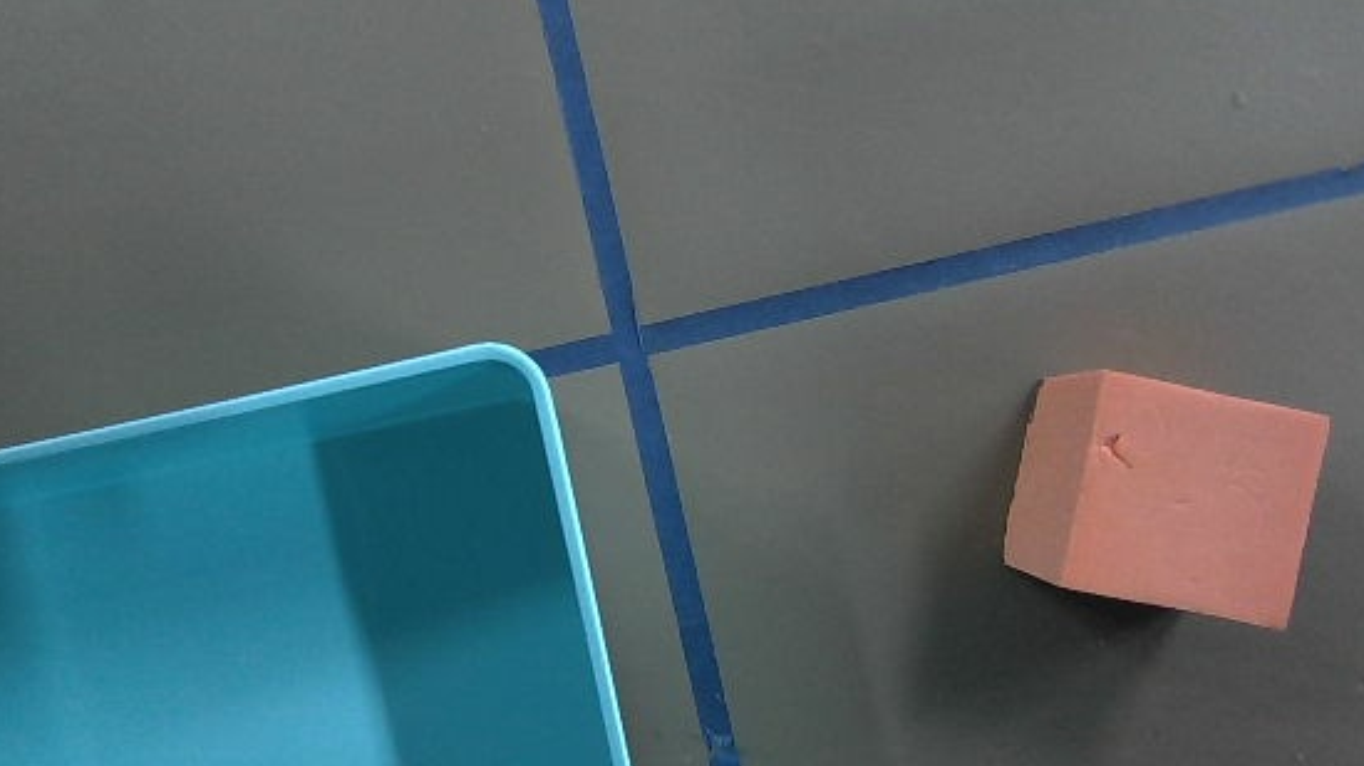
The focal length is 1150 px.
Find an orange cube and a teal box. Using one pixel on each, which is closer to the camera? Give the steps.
Orange cube: at (1164, 499), depth ≈ 31.2 cm
Teal box: at (199, 705), depth ≈ 37.9 cm
Depths: 31.2 < 37.9
Closer to the camera: orange cube
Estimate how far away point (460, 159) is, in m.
0.374
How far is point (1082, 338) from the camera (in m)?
0.369
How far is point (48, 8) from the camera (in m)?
0.377
